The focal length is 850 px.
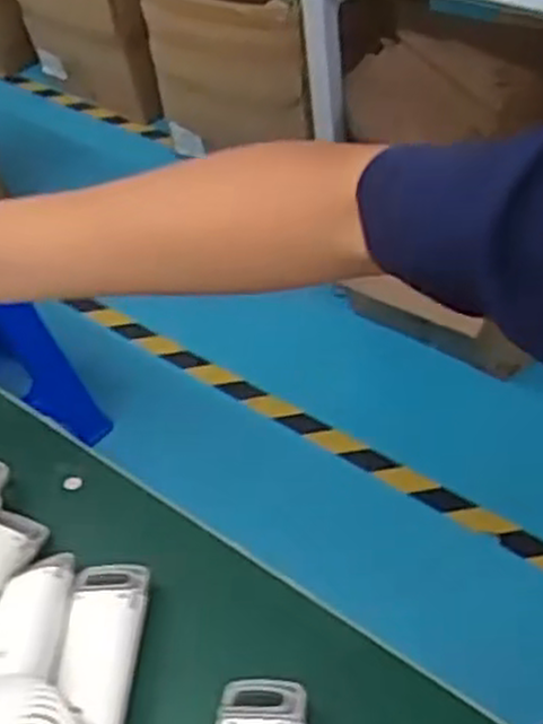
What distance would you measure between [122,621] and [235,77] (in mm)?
1398

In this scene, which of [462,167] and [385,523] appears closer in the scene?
[462,167]

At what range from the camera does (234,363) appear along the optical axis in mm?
1528

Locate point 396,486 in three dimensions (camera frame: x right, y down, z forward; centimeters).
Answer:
(20.1, 19.7, 135.3)

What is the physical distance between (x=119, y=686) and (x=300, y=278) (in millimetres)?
236

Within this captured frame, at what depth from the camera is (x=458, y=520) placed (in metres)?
1.292

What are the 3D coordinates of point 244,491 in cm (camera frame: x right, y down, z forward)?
(-4.0, 20.2, 135.2)

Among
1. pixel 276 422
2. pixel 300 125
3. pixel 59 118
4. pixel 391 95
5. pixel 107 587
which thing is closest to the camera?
pixel 107 587

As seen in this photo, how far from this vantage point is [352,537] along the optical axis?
1273 millimetres

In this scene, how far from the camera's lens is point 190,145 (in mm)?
1941

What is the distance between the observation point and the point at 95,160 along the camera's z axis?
2136 millimetres

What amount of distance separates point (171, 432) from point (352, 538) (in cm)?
35.4

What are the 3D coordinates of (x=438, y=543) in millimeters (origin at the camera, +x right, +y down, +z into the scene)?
(249, 269, 1258)

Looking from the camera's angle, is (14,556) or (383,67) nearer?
(14,556)

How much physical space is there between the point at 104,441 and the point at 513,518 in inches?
25.82

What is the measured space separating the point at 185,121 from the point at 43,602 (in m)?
1.549

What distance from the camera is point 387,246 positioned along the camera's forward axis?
18.27 inches

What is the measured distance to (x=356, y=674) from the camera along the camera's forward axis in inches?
17.60

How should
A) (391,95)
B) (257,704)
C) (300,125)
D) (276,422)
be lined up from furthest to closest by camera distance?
(300,125) → (276,422) → (391,95) → (257,704)

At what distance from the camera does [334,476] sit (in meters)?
1.369

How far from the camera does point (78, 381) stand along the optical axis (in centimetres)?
141.2

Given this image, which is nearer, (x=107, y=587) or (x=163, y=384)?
(x=107, y=587)

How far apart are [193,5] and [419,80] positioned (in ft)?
2.191
